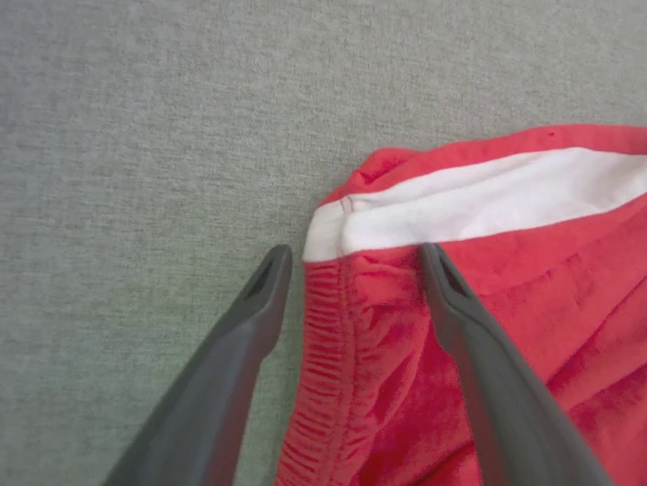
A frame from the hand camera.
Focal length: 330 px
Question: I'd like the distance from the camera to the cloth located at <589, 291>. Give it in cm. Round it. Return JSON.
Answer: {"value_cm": 13}

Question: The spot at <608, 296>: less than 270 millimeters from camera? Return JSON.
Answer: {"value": true}

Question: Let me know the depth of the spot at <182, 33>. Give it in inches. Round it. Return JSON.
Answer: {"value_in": 5}

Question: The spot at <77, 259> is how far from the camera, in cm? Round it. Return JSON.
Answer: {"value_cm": 11}

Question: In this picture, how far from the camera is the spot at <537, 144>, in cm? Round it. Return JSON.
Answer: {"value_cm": 14}

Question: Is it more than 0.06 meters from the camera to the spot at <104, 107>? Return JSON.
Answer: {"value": true}

